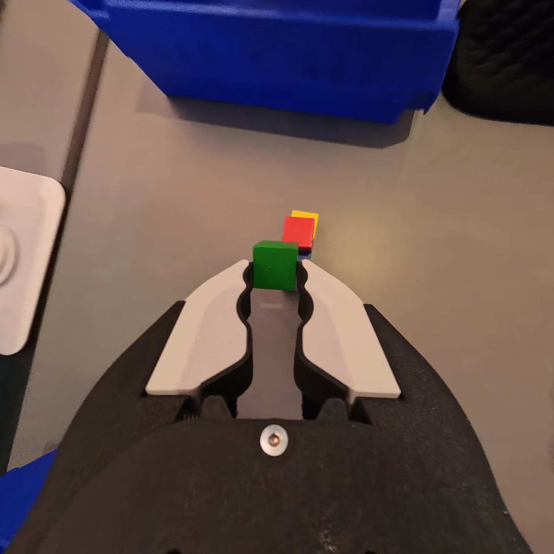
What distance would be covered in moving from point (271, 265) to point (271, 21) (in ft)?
0.549

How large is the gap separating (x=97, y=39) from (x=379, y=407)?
48.1 cm

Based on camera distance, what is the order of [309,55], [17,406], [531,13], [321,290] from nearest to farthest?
[321,290]
[309,55]
[531,13]
[17,406]

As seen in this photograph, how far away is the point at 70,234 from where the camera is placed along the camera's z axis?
28.6cm

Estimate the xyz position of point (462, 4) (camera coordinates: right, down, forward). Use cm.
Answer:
(18.7, -27.4, 23.4)

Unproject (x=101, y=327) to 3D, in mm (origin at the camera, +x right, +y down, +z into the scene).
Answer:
(-206, 59, 273)

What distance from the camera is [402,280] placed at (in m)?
0.228

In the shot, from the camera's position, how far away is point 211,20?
16.5 centimetres

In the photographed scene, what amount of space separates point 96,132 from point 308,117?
0.260 metres

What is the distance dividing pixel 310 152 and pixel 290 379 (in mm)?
239

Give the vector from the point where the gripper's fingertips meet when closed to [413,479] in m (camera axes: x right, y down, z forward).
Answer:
(0.027, 0.046, -0.100)

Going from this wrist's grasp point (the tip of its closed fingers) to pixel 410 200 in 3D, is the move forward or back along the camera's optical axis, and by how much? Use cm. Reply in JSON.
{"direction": "forward", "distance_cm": 8.7}

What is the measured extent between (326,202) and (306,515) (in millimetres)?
240

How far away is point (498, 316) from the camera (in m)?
0.214

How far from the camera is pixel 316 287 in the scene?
104 mm

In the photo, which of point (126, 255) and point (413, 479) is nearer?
point (413, 479)

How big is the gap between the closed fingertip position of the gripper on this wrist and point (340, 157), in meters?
0.167

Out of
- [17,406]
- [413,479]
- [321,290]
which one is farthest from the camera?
[17,406]

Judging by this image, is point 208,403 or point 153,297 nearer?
point 208,403

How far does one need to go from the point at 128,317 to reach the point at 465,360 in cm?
35.2

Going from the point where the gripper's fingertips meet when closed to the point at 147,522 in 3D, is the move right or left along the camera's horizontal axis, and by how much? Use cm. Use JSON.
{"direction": "left", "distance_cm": 2.1}

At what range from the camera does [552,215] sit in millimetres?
212

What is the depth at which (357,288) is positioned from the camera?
0.234m

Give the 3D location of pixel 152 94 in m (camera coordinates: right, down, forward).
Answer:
(-0.149, -0.219, 0.279)

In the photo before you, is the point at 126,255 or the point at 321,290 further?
the point at 126,255

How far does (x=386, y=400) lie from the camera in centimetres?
6.1

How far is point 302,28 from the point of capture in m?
0.156
